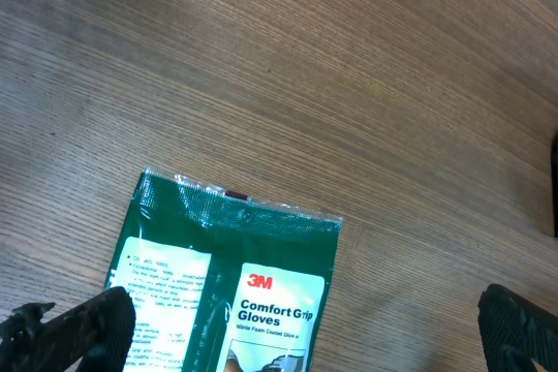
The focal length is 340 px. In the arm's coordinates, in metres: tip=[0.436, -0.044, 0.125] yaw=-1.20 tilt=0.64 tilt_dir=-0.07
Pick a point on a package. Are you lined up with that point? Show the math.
Package: pixel (221, 265)
Spot straight below the gripper: (247, 260)
Offset right in the image ≈ -0.016 m
Offset up in the image ≈ -0.002 m
Image right, in the arm's axes = (cos(yaw), sin(yaw)) = (cos(-1.20), sin(-1.20)) = (0.362, -0.932)
Image up, in the arm's axes = (-sin(yaw), cos(yaw)) = (0.932, 0.362)
Move = offset right · image right + offset up · image up = -0.016 · (0.362, -0.932) + (-0.002) · (0.932, 0.362) = (-0.008, 0.014) m
Goal = tip + move = (0.436, -0.044) + (-0.008, 0.014) = (0.428, -0.030) m
Distance to move = √((-0.008)² + 0.014²) = 0.016 m
Lined up (within 0.02 m)? 0.016 < 0.02, so yes
